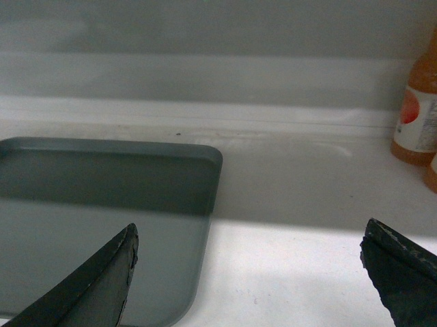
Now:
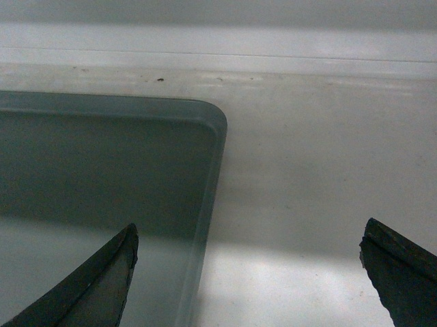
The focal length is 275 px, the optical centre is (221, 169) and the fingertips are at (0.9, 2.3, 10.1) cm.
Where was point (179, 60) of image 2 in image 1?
[191, 122]
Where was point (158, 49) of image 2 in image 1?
[178, 115]
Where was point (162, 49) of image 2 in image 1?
[180, 115]
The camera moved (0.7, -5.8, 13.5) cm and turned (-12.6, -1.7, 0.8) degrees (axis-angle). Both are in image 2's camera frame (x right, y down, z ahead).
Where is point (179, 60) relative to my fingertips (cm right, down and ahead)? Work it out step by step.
Same point in image 1: (191, 122)
Lens distortion: small
Corrected for the turn = (191, 122) rotated by (12.6, 1.7, -0.8) degrees = (196, 57)
Disparity in x = 196 - 179 = 17 px
Pixels from centre = 196 - 221 = -25 px
Depth = (focal length · move right - pixels from centre · move ahead) / disparity = (275 · 0.7 - (-25) · 13.5) / 17 = (192.5 - (-337.5)) / 17 = 530 / 17 = 31.2 cm
Right of the camera = (x - centre x) · depth / focal length = (179 - 221) · 31.2 / 275 = -4.8 cm
Down from the camera = (y - centre y) · depth / focal length = (60 - 169) · 31.2 / 275 = -12.4 cm
Offset = (right, down, depth) - fingertips = (-4.8, -12.4, 31.2) - (0.9, 2.3, 10.1) = (-5.7, -14.7, 21.1) cm
Between the fingers? no
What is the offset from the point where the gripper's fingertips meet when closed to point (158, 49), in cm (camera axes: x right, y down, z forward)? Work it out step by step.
Same point in image 1: (178, 115)
Lens distortion: small
Corrected for the turn = (178, 115) rotated by (12.6, 1.7, -0.8) degrees = (182, 49)
Disparity in x = 182 - 158 = 24 px
Pixels from centre = 182 - 221 = -39 px
Depth = (focal length · move right - pixels from centre · move ahead) / disparity = (275 · 0.7 - (-39) · 13.5) / 24 = (192.5 - (-526.5)) / 24 = 719 / 24 = 30.0 cm
Right of the camera ≈ -6.9 cm
Down from the camera ≈ -13.2 cm
Offset = (right, down, depth) - fingertips = (-6.9, -13.2, 30.0) - (0.9, 2.3, 10.1) = (-7.8, -15.5, 19.9) cm
Between the fingers? no
